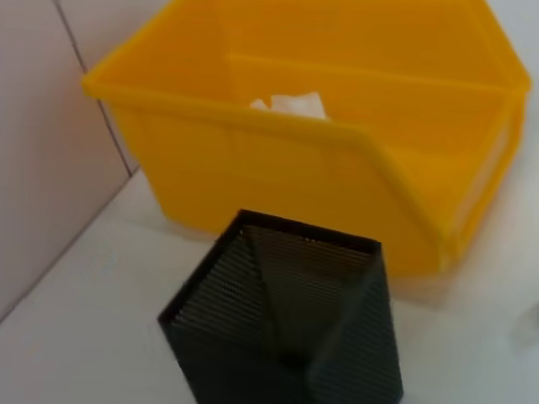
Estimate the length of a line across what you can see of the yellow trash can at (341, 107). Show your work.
True span ≈ 24.0 cm
Edge pixels: (115, 52), (515, 149)
Span in pixels = √((515 - 115)² + (149 - 52)²) = 412 px
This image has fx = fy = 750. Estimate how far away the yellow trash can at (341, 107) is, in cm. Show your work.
Depth = focal length × true span / span in pixels = 750 × 24.0 / 412 = 43.7 cm
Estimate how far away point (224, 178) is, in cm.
43.4
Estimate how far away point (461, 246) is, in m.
0.40
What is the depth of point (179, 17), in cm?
47.4
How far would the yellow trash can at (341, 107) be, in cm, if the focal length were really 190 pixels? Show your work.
Depth = focal length × true span / span in pixels = 190 × 24.0 / 412 = 11.1 cm
